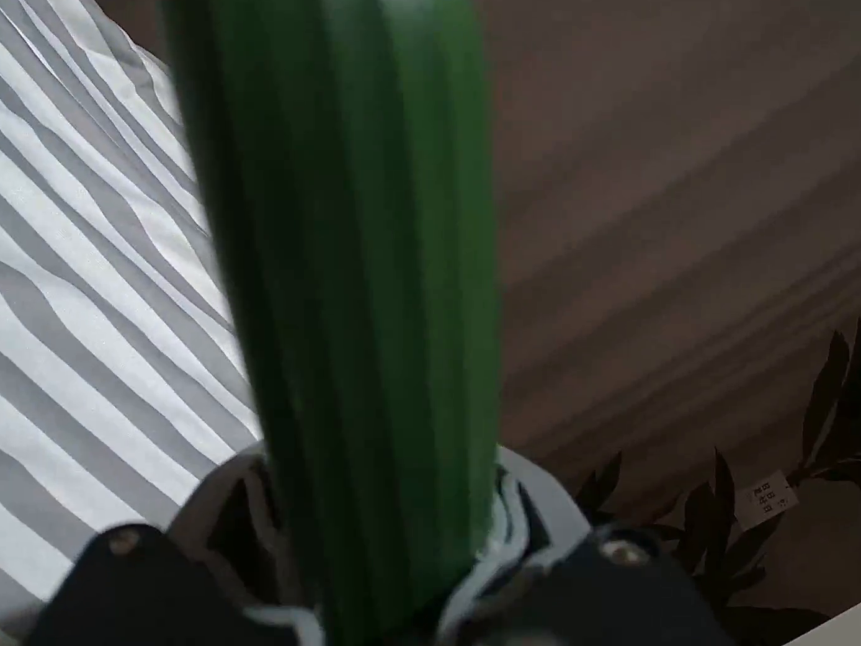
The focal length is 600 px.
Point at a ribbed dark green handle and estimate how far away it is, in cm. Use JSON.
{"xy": [329, 69], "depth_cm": 5.5}
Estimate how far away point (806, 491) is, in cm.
111.8
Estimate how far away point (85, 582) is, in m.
0.071
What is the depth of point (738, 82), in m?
1.032
